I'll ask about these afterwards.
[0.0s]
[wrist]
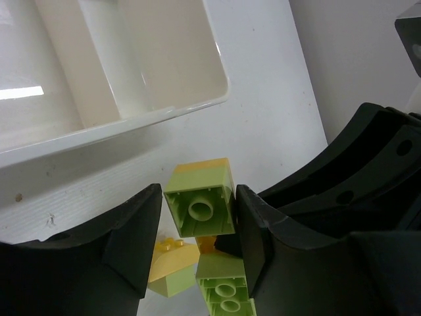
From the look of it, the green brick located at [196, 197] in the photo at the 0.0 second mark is 133 millimetres from the camera.
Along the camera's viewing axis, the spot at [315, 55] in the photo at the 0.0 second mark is 578 millimetres out.
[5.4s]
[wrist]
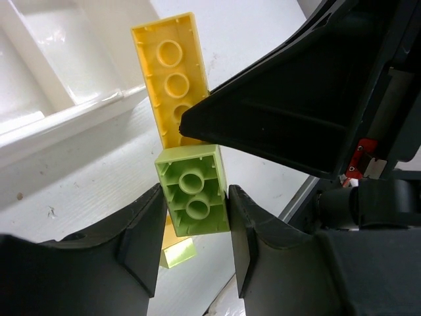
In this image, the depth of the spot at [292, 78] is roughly 113 millimetres.
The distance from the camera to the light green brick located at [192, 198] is 138 millimetres.
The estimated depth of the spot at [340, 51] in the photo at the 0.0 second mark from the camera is 545 millimetres.
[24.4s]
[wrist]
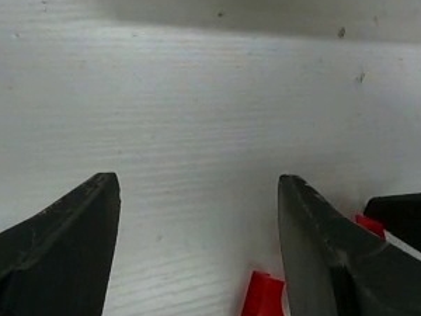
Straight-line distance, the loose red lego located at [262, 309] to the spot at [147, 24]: 142 millimetres.
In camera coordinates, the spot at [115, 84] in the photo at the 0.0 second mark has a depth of 238 millimetres.
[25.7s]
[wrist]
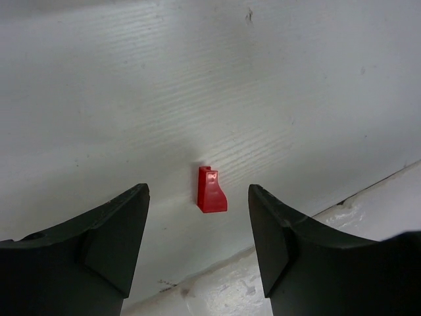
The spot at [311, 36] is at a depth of 206 millimetres.
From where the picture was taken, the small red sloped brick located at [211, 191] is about 187 millimetres away.
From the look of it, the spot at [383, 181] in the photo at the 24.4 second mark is 303 millimetres from the camera.
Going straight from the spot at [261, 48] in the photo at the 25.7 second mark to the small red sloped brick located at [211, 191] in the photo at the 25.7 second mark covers 114 millimetres.
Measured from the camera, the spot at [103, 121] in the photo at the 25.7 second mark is 168 millimetres away.
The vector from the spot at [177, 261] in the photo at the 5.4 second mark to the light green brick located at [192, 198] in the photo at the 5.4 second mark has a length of 131 millimetres.
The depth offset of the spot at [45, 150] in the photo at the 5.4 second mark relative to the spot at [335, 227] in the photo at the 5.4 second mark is -157 millimetres.
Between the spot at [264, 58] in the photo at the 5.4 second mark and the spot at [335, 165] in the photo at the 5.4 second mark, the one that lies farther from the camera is the spot at [264, 58] in the photo at the 5.4 second mark.
